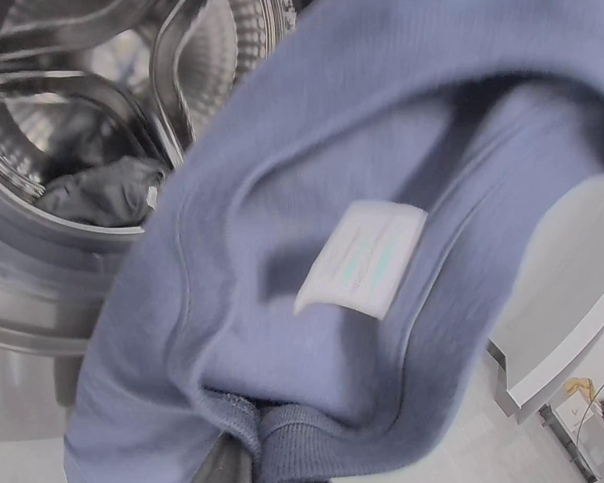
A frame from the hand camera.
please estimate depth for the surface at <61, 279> 5.6 inches.
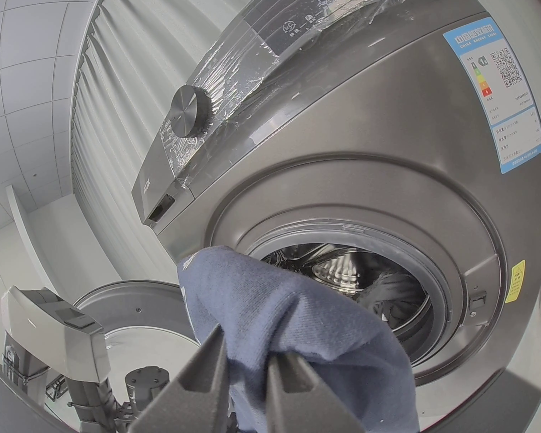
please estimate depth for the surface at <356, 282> 22.6 inches.
